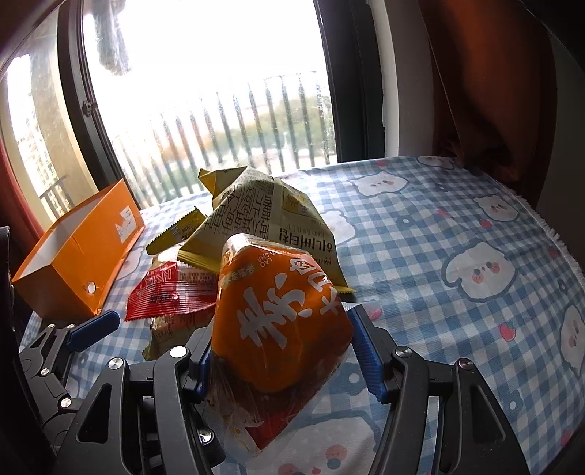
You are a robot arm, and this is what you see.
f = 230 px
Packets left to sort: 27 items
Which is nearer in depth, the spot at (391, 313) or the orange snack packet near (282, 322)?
The orange snack packet near (282, 322)

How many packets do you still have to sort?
I still have 27 items left to sort.

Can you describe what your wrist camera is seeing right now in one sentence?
A black gripper is around a shiny orange packet with white markings, with more packets behind it and an orange box to the left on a checked tablecloth, in front of a bright window.

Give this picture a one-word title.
Packets

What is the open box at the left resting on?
A checked tablecloth

